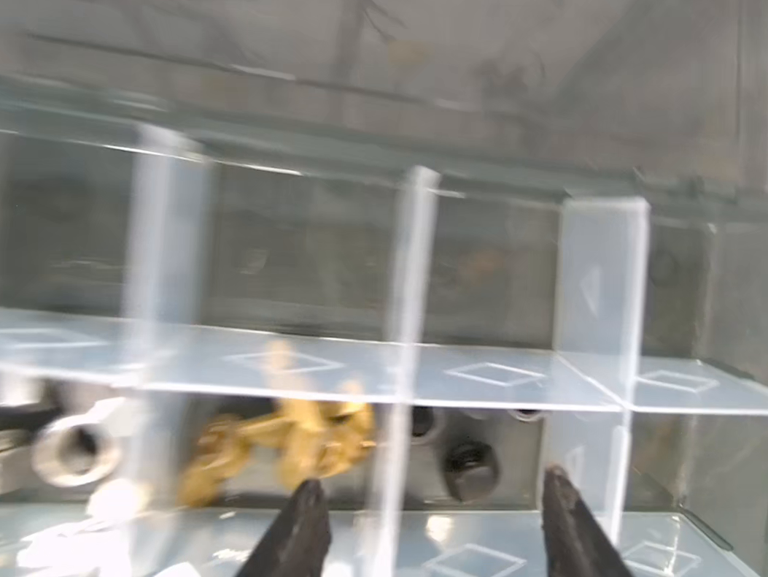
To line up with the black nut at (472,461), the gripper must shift right.
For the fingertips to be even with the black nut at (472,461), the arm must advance 3.1 inches.
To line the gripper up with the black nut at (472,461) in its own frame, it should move 0.6 inches right and 3.1 inches down.
